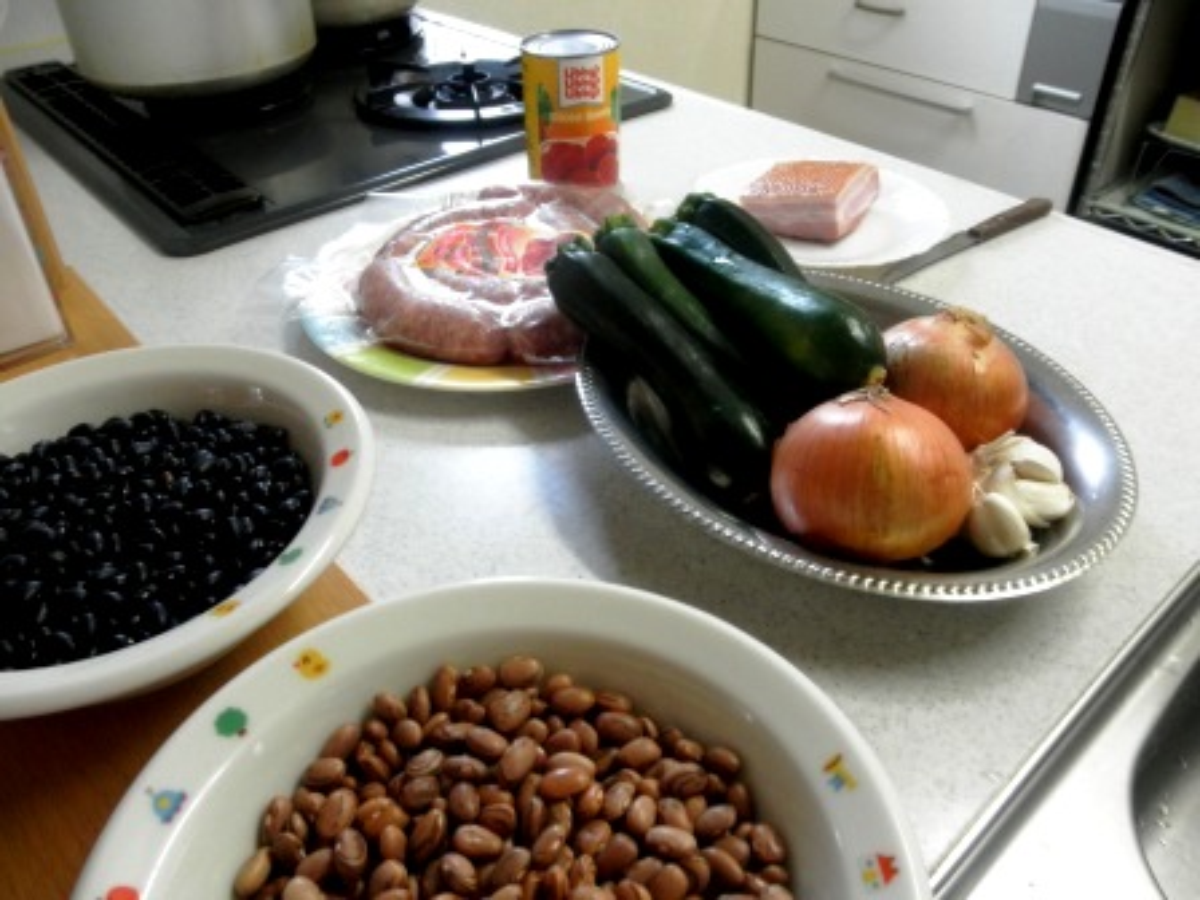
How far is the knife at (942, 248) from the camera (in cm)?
70.9
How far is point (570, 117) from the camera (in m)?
0.775
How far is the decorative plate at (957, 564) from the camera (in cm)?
54.0
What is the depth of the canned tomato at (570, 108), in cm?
81.3
